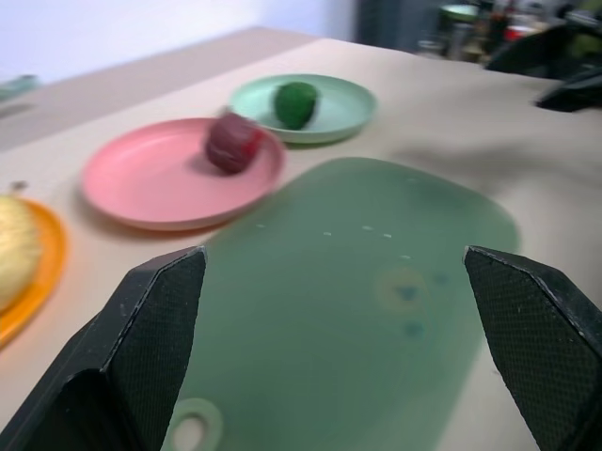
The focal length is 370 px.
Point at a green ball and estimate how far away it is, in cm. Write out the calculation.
Location: (295, 99)
Endpoints: (274, 100), (314, 110)
Apparent size = sqrt((314 - 274)**2 + (110 - 100)**2) = 41 px
Real size ~ 4.9 cm
Depth = focal length * real size / apparent size = 370 * 4.9 / 41 = 44.2 cm
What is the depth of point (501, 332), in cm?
8.4
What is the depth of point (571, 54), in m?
0.306
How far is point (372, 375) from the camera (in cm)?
21.5
